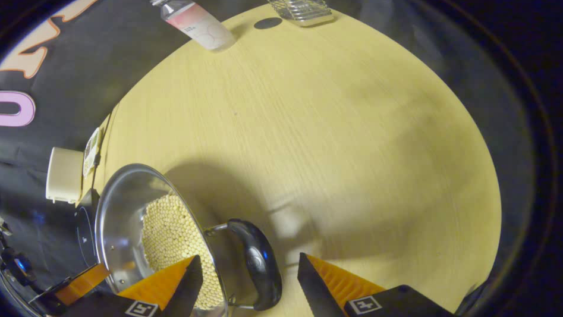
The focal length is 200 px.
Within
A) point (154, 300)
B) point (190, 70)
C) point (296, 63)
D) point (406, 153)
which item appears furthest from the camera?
point (190, 70)

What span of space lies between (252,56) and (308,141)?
191 millimetres

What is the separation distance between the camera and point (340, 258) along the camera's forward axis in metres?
0.153

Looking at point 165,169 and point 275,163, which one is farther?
point 165,169

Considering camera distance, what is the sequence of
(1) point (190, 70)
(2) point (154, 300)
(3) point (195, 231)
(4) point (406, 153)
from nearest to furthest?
(2) point (154, 300) < (4) point (406, 153) < (3) point (195, 231) < (1) point (190, 70)

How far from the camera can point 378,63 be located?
0.193 m

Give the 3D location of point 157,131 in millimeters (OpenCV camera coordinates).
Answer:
(-221, -64, 293)

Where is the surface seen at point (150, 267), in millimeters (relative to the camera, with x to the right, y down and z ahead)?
(-213, 205, 212)

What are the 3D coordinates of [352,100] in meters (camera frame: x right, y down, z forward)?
(0.080, -0.073, 0.193)

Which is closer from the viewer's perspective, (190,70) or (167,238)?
(167,238)

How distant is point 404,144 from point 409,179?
0.129 ft

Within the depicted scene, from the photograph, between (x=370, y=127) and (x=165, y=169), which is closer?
(x=370, y=127)

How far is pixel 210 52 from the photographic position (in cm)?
31.0

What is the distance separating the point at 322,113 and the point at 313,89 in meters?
0.039

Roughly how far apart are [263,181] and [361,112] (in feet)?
0.442

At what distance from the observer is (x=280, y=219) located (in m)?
0.183

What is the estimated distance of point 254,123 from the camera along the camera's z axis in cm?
22.4

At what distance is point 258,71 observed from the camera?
0.248m

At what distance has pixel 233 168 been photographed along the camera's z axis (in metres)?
0.216

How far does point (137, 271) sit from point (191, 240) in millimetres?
165

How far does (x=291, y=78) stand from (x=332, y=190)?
16.1 cm

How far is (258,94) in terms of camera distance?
0.773 ft

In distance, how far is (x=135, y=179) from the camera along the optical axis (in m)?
0.191
